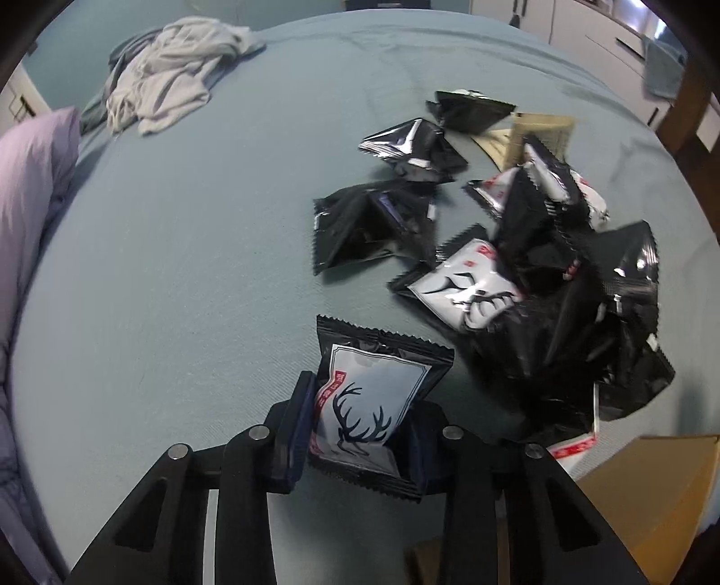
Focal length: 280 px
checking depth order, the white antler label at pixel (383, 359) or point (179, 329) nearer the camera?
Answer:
The white antler label at pixel (383, 359).
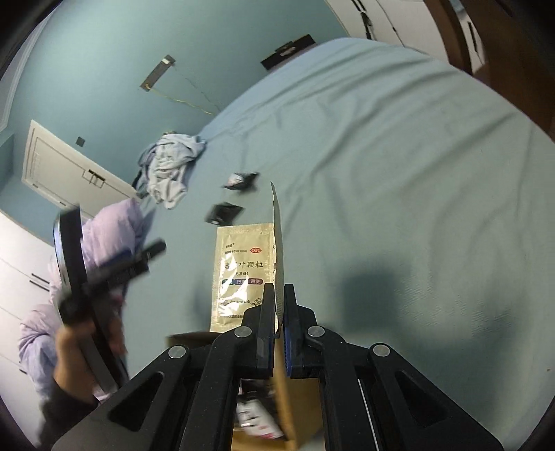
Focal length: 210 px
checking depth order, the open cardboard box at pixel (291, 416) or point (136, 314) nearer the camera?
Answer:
The open cardboard box at pixel (291, 416).
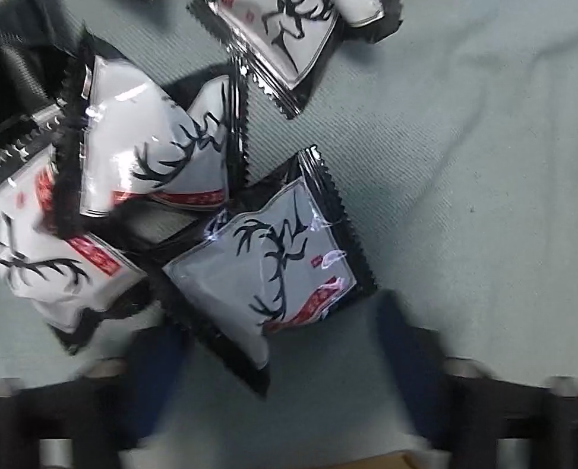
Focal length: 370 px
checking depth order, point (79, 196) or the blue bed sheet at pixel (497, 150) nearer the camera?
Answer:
Point (79, 196).
